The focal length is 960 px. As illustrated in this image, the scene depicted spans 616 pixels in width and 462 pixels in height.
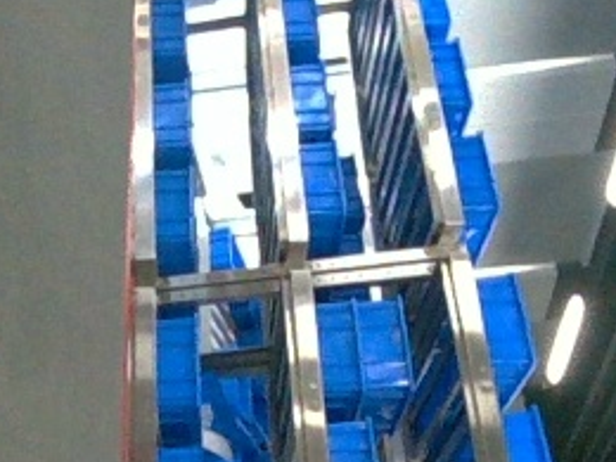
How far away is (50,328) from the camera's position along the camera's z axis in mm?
613

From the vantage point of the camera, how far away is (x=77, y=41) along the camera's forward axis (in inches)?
30.83

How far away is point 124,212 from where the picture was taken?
0.908 m

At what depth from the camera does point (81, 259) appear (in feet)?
2.351
